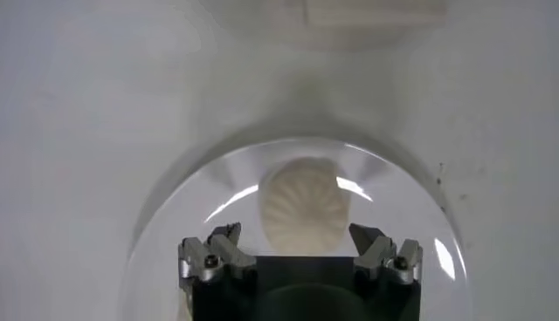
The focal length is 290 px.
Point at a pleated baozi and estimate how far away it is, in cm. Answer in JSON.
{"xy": [304, 207], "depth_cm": 27.2}
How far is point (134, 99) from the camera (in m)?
0.263
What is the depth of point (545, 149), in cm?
30.0
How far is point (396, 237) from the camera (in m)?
0.280
